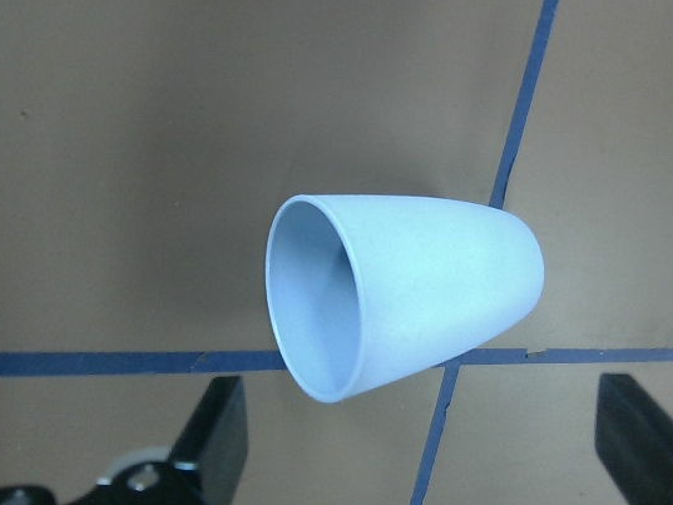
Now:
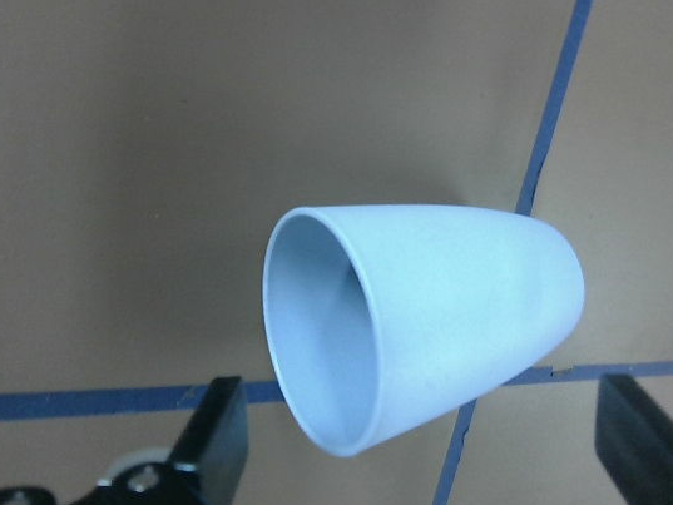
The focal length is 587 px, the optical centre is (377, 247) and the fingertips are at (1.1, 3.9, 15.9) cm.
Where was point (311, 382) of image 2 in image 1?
[306, 347]
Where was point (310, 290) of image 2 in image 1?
[306, 268]
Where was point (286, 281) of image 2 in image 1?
[286, 259]
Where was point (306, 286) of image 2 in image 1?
[303, 265]
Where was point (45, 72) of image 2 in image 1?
[87, 82]
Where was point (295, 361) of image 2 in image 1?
[292, 329]
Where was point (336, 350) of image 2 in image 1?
[329, 319]
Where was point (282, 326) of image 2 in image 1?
[282, 298]
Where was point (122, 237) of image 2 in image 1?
[146, 222]
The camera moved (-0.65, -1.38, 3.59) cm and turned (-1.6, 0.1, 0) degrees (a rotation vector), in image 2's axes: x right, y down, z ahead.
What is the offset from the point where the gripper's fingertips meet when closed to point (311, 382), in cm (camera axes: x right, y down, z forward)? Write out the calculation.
In image 1: (306, 347)
Lens distortion: small
Without the rotation = (306, 347) rotated by (1.6, -0.1, 0) degrees = (305, 330)
Shift in y = 330 - 382 = -52 px
Pixels from centre = 330 - 247 = 83 px
Depth = (focal length · move down - pixels from centre · move ahead) / shift = (587 · (-1.38) - 83 · 3.59) / (-52) = (-810.06 - 297.97) / (-52) = -1108.03 / (-52) = 21.3 cm
Right of the camera = (x - centre x) · depth / focal length = (311 - 377) · 21.3 / 587 = -2.4 cm
Down from the camera = (y - centre y) · depth / focal length = (382 - 247) · 21.3 / 587 = 4.9 cm
From the fingertips = (right, down, depth) - fingertips = (-2.4, 4.9, 21.3) - (1.1, 3.9, 15.9) = (-3.5, 1.0, 5.4) cm
Is that point where the fingertips would close? no
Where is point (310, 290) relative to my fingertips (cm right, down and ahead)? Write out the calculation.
In image 1: (306, 268)
Lens distortion: small
Without the rotation = (306, 268) rotated by (1.6, -0.1, 0) degrees = (305, 252)
Shift in y = 252 - 290 = -38 px
Pixels from centre = 252 - 247 = 5 px
Depth = (focal length · move down - pixels from centre · move ahead) / shift = (587 · (-1.38) - 5 · 3.59) / (-38) = (-810.06 - 17.95) / (-38) = -828.01 / (-38) = 21.8 cm
Right of the camera = (x - centre x) · depth / focal length = (310 - 377) · 21.8 / 587 = -2.5 cm
Down from the camera = (y - centre y) · depth / focal length = (290 - 247) · 21.8 / 587 = 1.6 cm
From the fingertips = (right, down, depth) - fingertips = (-2.5, 1.6, 21.8) - (1.1, 3.9, 15.9) = (-3.6, -2.3, 5.9) cm
Is that point where the fingertips would close? no
